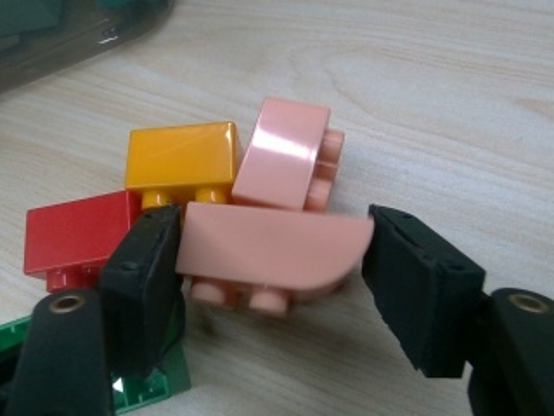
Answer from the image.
How wide is the orange brick at x=184, y=156 from the gripper's point of view? Answer in metres. Leave out the unit.
=> 0.022
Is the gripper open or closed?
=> Partly open, around a brick
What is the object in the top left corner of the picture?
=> It is part of a clear container with dark green things inside.
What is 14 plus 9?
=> 23
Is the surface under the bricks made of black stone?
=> No, it's pale with a wood grain
I want to know how far the curved pink brick at x=269, y=248 is from the camera. Answer in metres. Leave out the unit.
=> 0.080
